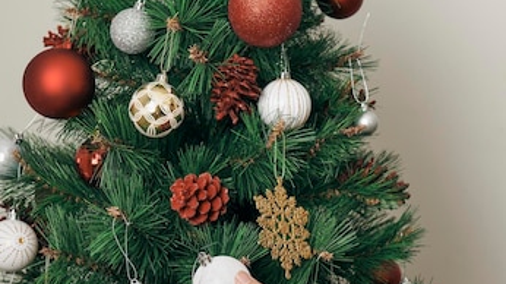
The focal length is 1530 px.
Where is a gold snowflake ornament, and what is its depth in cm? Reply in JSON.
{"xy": [282, 227], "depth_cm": 151.4}
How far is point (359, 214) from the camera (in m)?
1.65
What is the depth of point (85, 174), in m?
1.60
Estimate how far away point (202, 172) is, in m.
1.57
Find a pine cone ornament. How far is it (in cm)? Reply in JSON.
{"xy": [234, 88], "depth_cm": 156.8}
